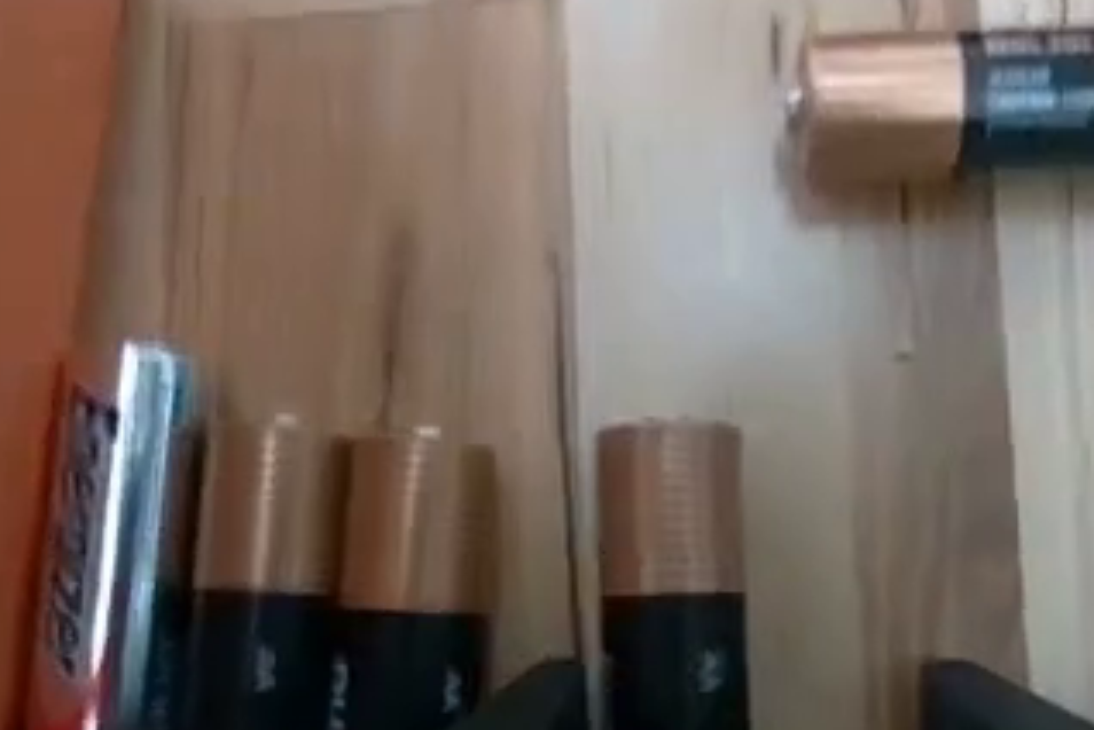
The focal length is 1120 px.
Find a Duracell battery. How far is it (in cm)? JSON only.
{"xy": [672, 463], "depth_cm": 10.2}
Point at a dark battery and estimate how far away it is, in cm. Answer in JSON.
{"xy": [411, 628], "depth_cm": 10.0}
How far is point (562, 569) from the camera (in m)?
0.112
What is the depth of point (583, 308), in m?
0.114
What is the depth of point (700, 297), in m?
0.114
